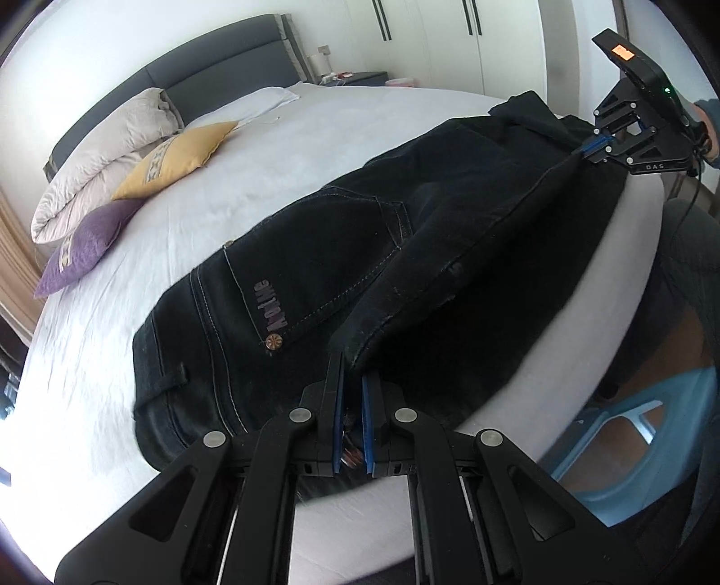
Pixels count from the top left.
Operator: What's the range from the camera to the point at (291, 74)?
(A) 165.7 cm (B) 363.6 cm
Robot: A
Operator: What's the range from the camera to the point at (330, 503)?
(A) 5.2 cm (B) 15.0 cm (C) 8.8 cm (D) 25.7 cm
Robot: B
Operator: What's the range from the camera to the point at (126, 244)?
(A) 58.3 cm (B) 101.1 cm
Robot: A
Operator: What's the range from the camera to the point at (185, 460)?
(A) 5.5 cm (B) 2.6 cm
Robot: A
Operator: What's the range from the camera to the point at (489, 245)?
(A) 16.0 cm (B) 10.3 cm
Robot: A
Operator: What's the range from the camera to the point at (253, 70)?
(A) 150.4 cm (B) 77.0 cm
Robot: A
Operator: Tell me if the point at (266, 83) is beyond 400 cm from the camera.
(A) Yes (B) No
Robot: B
